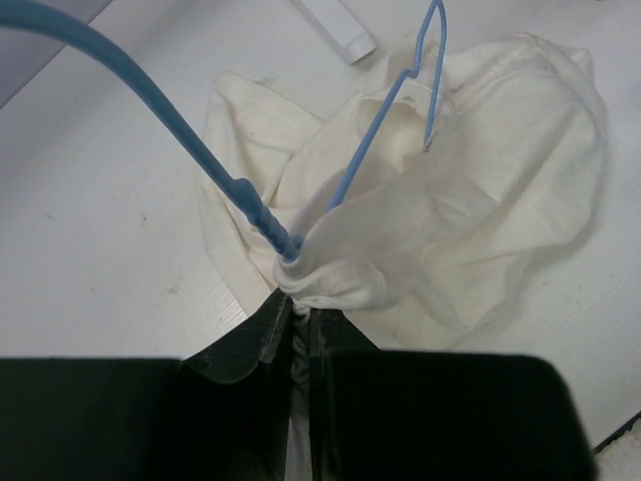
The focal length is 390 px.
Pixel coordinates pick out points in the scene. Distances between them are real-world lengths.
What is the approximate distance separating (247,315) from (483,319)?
0.667 ft

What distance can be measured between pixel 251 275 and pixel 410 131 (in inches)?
7.61

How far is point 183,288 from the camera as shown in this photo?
0.395 m

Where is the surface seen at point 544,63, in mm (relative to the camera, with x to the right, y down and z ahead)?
(174, -139, 295)

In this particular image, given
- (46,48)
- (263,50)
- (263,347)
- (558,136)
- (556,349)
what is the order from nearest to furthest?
1. (263,347)
2. (558,136)
3. (556,349)
4. (263,50)
5. (46,48)

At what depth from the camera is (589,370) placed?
293 mm

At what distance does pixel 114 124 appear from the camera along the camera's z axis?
463 millimetres

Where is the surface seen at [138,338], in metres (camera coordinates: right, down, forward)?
(-0.181, 0.093, 0.397)

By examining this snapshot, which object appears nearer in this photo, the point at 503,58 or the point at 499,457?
the point at 499,457

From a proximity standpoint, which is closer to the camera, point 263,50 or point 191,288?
point 191,288

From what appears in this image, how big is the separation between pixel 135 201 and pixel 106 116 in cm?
12.5

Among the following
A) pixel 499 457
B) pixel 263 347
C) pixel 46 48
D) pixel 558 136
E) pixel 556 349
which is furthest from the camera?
pixel 46 48

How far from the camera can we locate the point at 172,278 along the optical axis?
1.314 ft

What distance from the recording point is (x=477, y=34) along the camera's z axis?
37.0 cm

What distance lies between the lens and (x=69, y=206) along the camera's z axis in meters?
0.456

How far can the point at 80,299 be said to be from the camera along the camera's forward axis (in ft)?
1.394

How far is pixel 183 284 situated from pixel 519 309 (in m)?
0.310

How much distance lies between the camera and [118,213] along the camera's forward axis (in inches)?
17.12

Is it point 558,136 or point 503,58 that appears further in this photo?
point 503,58

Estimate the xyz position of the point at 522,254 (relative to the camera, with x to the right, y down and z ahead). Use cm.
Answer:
(15.0, 0.5, 28.3)

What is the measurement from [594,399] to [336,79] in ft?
1.175

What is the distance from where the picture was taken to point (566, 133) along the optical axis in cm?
27.6

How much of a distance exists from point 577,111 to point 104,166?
0.469 meters
